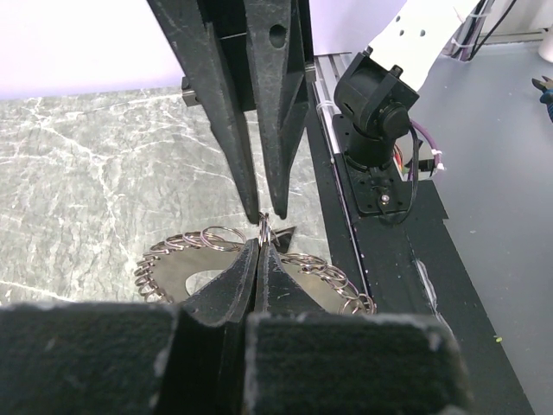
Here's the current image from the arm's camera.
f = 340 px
How much distance lies between point (x=162, y=224) and point (x=63, y=98), point to point in cm?

About 38.1 centimetres.

how far away is point (x=441, y=103) from point (x=38, y=154)
Answer in cm.

About 67.1 centimetres.

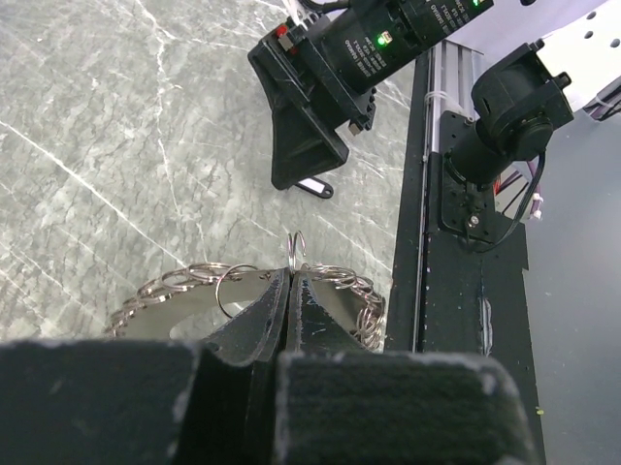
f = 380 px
How much distance lies between point (x=166, y=299) and point (x=473, y=275), point to point in cm?

About 33.5 centimetres.

how far away is point (x=603, y=146) from point (x=396, y=178)
Answer in cm.

About 40.1 centimetres.

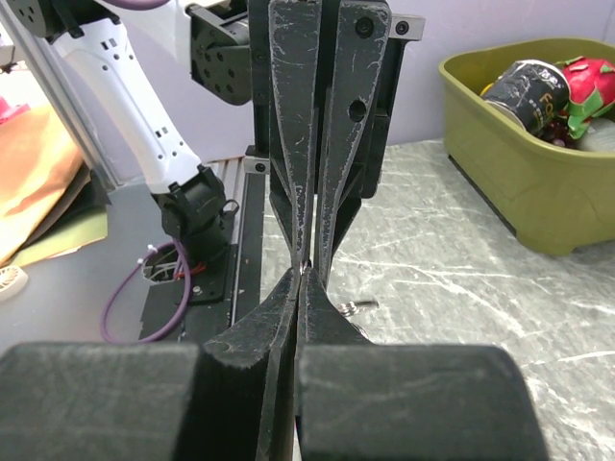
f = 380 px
How much distance lies between point (x=128, y=307) and point (x=112, y=126), point to point in cm?

About 40.5 centimetres.

how far away is point (x=562, y=106) from point (x=146, y=326)
Answer in cm.

About 66.2 centimetres.

